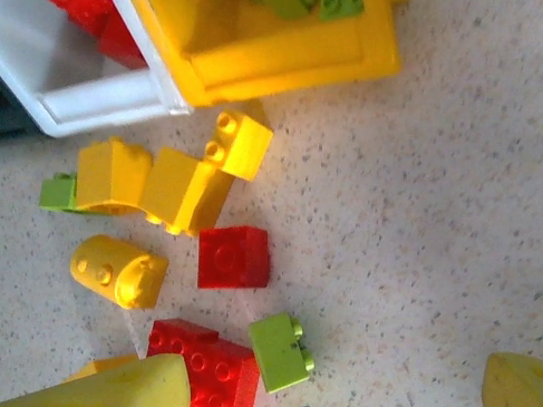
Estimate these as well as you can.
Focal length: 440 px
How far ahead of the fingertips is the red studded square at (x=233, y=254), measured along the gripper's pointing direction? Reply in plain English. 12.4 cm forward.
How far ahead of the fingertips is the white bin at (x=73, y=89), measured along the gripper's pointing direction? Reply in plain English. 20.1 cm forward.
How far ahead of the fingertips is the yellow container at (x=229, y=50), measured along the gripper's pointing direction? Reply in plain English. 16.1 cm forward.
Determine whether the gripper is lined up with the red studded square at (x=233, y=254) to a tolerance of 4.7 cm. No
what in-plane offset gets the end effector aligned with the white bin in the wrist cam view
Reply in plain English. Jog 15.8 cm left and 2.4 cm up.
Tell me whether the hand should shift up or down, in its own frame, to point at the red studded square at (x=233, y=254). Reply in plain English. The gripper should go down.
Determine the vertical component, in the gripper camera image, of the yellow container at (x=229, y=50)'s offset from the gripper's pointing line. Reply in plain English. That's 4.9 cm up, gripper frame.
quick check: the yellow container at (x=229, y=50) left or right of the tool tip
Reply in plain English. Left, no doubt.
